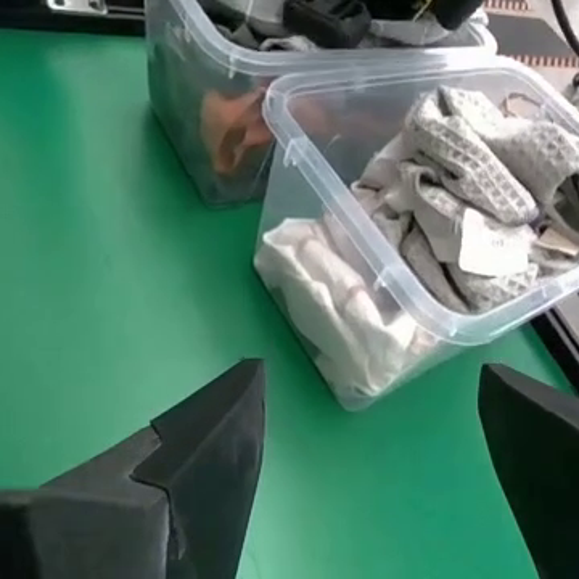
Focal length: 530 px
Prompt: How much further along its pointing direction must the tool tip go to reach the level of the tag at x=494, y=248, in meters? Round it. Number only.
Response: 0.13

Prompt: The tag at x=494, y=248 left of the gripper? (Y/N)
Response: N

